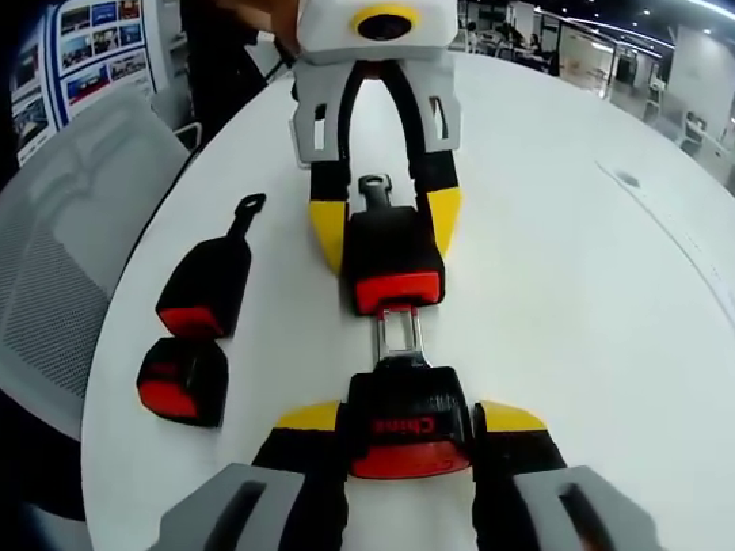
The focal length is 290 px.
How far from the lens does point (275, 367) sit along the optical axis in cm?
14.9

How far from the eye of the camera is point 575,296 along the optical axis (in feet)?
0.499

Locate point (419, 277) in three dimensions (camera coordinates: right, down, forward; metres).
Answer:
(0.026, 0.001, 0.142)

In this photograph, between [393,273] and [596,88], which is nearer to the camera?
[393,273]

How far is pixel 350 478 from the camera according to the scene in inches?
4.18

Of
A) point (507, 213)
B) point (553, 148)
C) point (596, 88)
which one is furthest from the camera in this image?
point (596, 88)

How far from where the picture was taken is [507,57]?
306.1 centimetres

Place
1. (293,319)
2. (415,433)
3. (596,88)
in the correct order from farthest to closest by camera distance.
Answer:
(596,88) > (293,319) > (415,433)

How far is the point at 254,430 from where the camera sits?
12.5 cm

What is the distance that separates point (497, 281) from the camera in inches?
6.65

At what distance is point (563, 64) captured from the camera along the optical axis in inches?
115.77

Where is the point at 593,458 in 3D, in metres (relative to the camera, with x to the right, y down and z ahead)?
(0.109, 0.092, 0.087)

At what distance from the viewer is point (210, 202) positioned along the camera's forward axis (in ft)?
0.931

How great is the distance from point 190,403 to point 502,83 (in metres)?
0.874

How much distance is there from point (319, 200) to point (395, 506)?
163 mm

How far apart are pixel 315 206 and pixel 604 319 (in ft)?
0.640

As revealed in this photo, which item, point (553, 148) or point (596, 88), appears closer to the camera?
point (553, 148)

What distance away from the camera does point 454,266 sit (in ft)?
0.594

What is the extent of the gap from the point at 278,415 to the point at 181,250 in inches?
7.65

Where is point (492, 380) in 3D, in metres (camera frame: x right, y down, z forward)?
(0.062, 0.053, 0.128)

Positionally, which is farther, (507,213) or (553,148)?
(553,148)

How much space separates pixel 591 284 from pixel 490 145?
0.222 m

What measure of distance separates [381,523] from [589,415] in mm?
116
